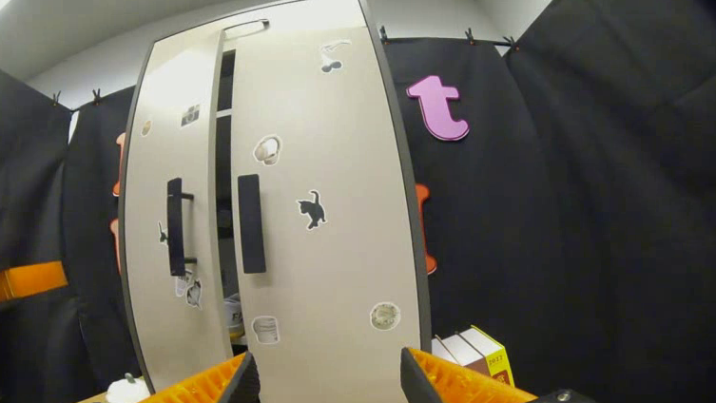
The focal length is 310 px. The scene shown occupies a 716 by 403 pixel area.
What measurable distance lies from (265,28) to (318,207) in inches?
17.87

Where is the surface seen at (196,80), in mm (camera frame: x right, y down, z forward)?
(-297, -266, 473)

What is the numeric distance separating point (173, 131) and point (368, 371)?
55.2 cm

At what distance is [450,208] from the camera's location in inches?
35.69

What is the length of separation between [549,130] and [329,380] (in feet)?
3.40

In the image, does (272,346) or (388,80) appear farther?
(388,80)

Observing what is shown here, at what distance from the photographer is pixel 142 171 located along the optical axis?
43.5 centimetres

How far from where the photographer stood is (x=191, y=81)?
0.47 meters

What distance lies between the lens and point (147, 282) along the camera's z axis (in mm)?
387

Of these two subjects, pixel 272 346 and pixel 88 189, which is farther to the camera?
pixel 88 189

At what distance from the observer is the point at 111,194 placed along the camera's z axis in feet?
2.69

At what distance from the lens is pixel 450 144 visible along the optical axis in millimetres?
947

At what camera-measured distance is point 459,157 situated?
0.94m

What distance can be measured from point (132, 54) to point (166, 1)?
21.51 inches

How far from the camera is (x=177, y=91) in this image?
47.2cm

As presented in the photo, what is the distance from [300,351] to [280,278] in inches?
5.07

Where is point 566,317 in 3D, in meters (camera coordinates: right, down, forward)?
(0.697, 0.413, 0.748)

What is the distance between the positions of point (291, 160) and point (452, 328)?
0.75 meters

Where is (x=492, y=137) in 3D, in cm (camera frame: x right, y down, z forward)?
(45.9, -24.6, 94.0)

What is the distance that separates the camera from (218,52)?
0.48 metres

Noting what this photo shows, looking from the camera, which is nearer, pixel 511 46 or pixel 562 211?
pixel 562 211

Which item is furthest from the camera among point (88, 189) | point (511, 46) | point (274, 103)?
point (511, 46)

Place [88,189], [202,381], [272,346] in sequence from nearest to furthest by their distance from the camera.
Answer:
[202,381]
[272,346]
[88,189]
